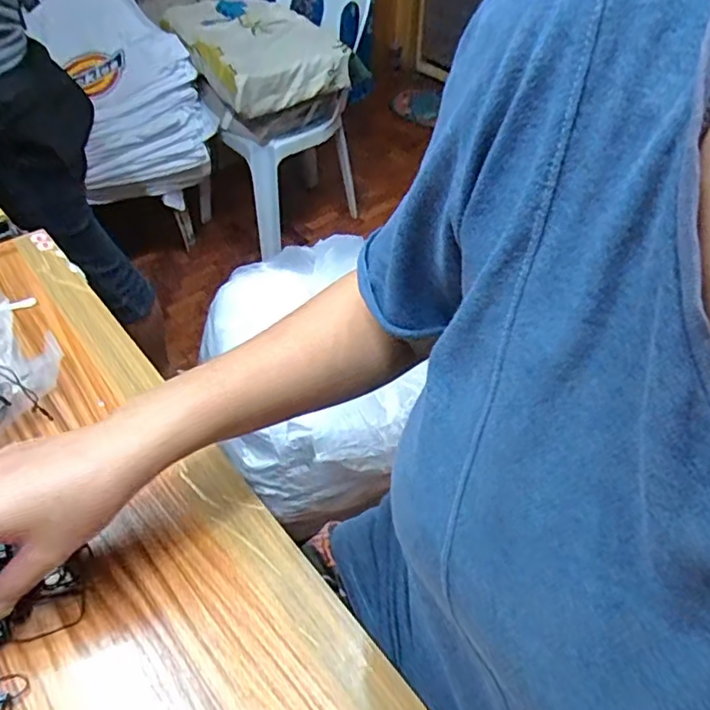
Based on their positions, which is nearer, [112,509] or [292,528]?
[112,509]

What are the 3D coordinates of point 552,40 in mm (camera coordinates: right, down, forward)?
(63, -101, 181)

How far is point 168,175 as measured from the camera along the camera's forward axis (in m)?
1.712

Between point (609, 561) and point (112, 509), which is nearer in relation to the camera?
point (609, 561)

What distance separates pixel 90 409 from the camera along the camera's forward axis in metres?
0.462

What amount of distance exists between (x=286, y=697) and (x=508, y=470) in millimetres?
207

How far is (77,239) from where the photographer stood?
1111 millimetres

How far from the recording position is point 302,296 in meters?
1.184

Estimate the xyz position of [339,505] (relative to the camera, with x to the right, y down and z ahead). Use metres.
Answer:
(-0.030, 0.300, 1.171)

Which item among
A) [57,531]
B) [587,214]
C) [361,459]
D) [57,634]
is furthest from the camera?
[361,459]

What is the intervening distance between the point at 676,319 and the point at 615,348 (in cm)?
2.7

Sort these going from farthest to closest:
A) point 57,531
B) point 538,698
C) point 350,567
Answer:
point 350,567 > point 57,531 > point 538,698

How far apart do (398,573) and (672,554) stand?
301 millimetres

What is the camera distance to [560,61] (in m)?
0.181

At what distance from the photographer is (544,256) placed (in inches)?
7.76

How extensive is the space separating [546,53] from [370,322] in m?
0.232

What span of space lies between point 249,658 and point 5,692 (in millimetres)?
131

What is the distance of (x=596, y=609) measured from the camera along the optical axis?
0.650 feet

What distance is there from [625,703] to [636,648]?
1.8 cm

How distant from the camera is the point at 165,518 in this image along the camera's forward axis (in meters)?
0.396

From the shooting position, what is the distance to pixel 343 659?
342 mm

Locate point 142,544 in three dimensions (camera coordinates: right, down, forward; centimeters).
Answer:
(-13.9, 12.3, 38.7)

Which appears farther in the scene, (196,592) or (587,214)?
(196,592)
